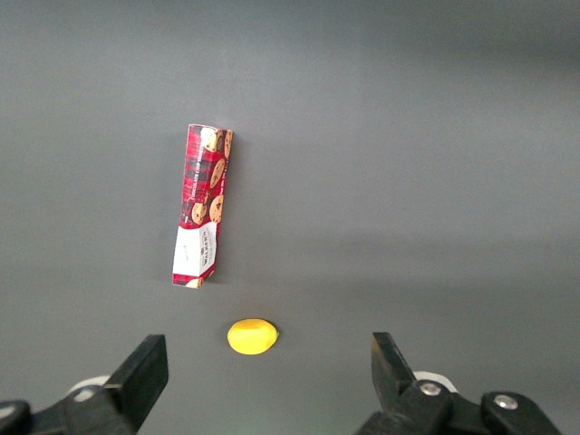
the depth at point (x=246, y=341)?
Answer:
57.2 centimeters.
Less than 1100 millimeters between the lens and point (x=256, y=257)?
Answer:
yes
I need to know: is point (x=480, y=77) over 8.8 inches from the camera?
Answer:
yes
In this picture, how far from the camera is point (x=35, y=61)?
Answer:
About 51.1 centimeters.
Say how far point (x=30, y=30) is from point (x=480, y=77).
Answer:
About 66.0 centimeters.
